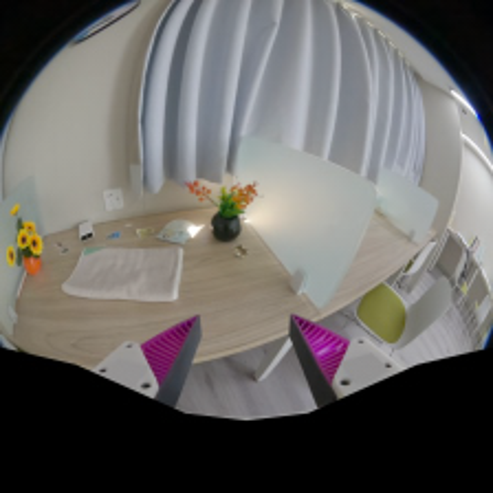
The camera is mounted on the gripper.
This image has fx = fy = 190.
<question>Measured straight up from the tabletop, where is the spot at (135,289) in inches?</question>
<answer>1.1 in</answer>
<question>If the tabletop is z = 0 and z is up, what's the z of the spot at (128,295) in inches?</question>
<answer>0.8 in</answer>
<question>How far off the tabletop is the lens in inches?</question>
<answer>14.8 in</answer>
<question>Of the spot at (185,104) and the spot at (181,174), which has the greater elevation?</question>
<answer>The spot at (185,104)</answer>
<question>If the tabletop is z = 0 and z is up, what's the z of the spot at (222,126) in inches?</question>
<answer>14.3 in</answer>
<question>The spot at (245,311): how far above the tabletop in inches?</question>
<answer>0.0 in</answer>
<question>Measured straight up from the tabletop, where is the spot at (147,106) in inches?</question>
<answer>17.2 in</answer>
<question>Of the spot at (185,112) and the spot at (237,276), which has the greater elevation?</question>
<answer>The spot at (185,112)</answer>
